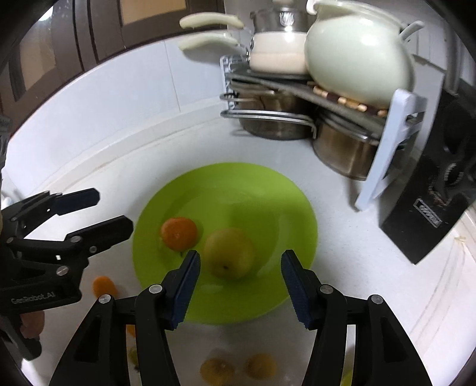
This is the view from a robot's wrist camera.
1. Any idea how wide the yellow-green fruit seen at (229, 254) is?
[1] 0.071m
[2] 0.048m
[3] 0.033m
[2]
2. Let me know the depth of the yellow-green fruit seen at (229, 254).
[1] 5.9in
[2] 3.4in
[1]
